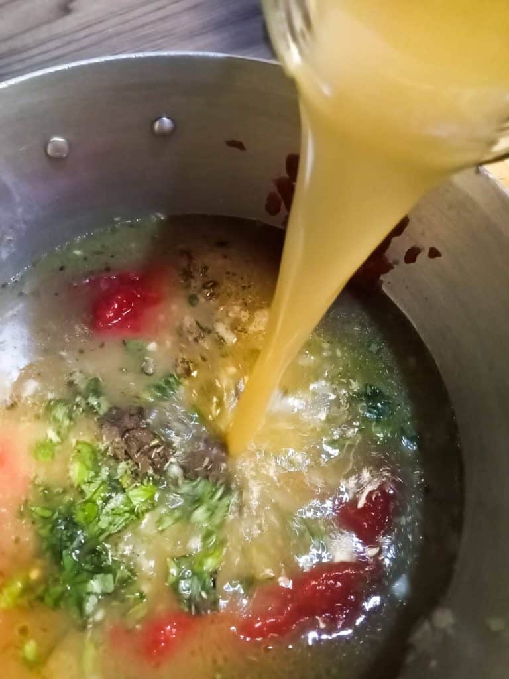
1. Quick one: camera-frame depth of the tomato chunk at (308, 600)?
46.1 centimetres
